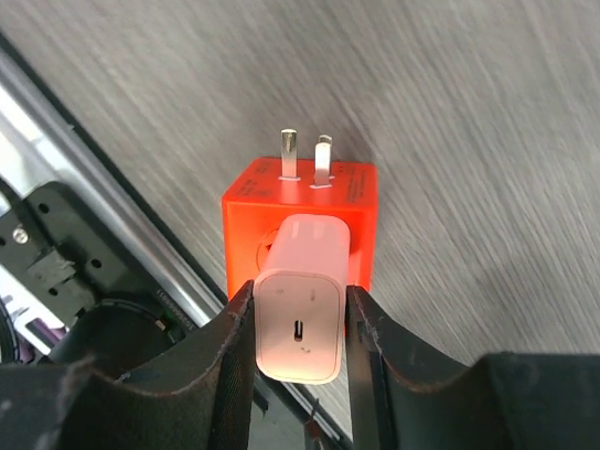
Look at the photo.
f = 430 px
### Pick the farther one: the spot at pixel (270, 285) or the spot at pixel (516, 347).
spot at pixel (516, 347)

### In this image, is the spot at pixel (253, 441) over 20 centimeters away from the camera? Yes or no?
Yes

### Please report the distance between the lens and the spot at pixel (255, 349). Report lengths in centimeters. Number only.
13.5

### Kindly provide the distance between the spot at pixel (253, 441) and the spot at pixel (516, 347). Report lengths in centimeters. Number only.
19.6

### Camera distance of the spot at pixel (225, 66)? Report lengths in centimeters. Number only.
20.1

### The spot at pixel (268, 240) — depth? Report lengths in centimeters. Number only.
16.9

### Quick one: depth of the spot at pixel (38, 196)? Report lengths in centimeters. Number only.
24.0

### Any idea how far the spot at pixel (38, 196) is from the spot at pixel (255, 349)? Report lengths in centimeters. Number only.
17.5

